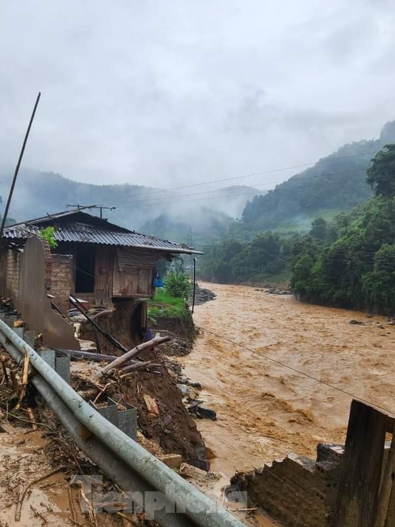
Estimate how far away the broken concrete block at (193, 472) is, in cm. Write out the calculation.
Opposite edges: (180, 467), (206, 477)
True span ~ 20.8 cm
Span in the image = sqrt((206 - 180)**2 + (477 - 467)**2) = 28 px
Focal length ~ 390 px
Depth = focal length * true span / span in the image = 390 * 20.8 / 28 = 289.7 cm
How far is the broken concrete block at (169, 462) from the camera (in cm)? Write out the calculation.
Opposite edges: (158, 458), (182, 458)
True span ~ 15.7 cm
Span in the image = 182 - 158 = 24 px
Depth = focal length * true span / span in the image = 390 * 15.7 / 24 = 255.1 cm
